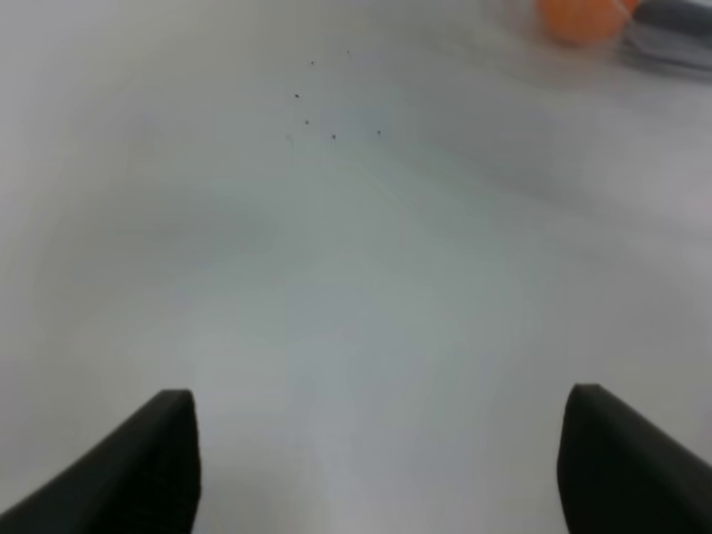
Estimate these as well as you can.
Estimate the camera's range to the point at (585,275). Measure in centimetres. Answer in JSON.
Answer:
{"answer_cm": 44.3}
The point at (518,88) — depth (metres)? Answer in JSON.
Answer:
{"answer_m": 0.535}
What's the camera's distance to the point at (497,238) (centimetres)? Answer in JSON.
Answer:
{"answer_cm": 45.8}
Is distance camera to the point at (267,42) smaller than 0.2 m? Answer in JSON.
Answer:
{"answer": false}
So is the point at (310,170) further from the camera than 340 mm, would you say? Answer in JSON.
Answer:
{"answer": true}
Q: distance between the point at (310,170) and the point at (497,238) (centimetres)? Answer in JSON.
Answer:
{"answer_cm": 14.0}
